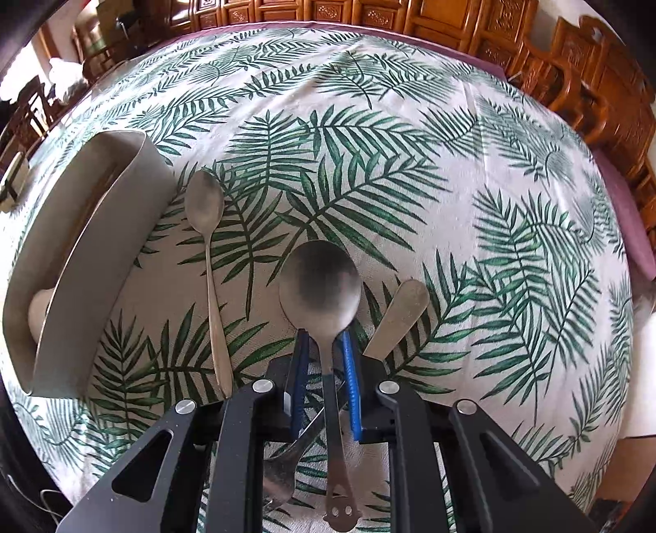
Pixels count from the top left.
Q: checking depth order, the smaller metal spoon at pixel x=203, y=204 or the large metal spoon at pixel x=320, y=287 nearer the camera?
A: The large metal spoon.
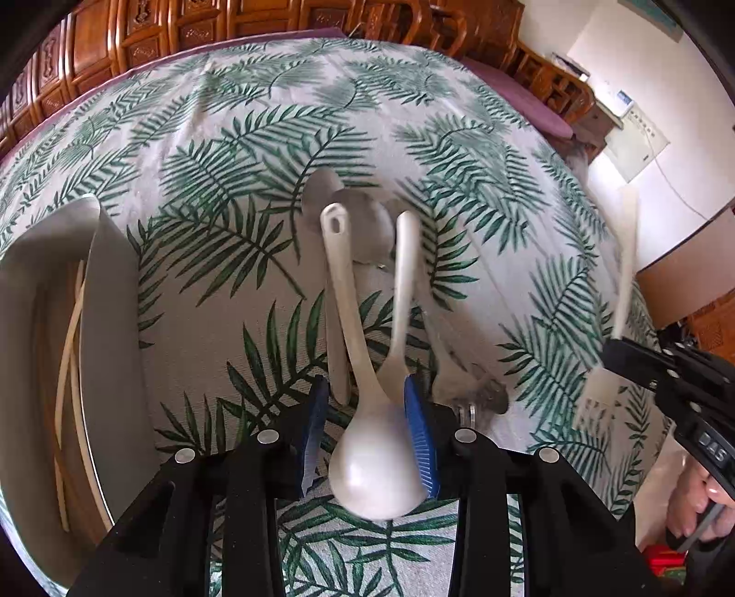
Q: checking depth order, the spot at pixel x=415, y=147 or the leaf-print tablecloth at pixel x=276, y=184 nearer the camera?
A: The leaf-print tablecloth at pixel x=276, y=184.
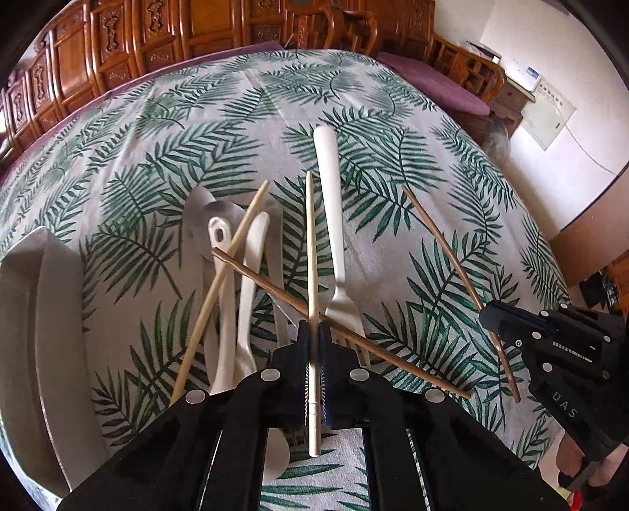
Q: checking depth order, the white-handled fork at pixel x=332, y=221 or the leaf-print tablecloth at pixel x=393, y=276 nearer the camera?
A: The white-handled fork.
